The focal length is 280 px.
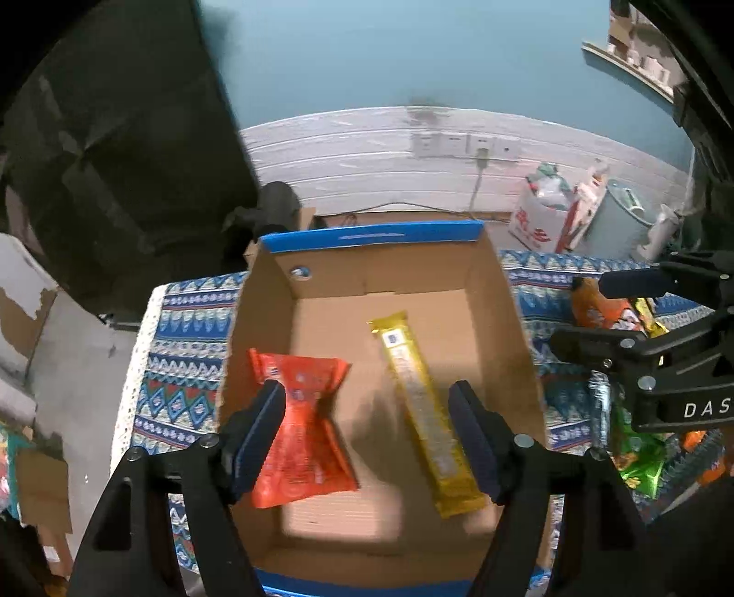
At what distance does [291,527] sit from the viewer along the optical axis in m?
0.21

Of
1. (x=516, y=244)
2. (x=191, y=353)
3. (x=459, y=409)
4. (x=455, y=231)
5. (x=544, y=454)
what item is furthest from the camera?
(x=516, y=244)

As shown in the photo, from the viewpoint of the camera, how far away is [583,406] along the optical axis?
0.24 metres

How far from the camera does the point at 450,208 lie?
912 millimetres

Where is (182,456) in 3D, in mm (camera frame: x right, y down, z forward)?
(-54, 43, 62)

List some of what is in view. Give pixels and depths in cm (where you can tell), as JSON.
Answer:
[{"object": "blue patterned cloth", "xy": [184, 349], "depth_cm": 33.7}, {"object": "orange packet", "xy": [597, 310], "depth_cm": 24.6}, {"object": "grey bin", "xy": [622, 221]}, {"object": "dark curtain", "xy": [115, 138]}, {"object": "green packet", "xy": [640, 457]}]

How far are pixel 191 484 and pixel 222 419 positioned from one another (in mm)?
139

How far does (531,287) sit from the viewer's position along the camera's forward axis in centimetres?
31.7

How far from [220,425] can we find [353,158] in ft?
2.66

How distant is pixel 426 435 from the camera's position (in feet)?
0.76

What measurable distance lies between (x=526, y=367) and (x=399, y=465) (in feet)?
0.50

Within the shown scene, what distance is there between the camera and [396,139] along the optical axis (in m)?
0.71

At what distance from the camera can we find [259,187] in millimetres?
830

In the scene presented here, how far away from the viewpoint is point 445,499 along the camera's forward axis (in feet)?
0.67

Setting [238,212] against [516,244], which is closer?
[238,212]

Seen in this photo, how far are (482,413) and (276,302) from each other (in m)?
0.25

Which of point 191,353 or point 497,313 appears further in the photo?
point 191,353

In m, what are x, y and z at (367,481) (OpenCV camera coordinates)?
(0.002, 0.166, 0.236)
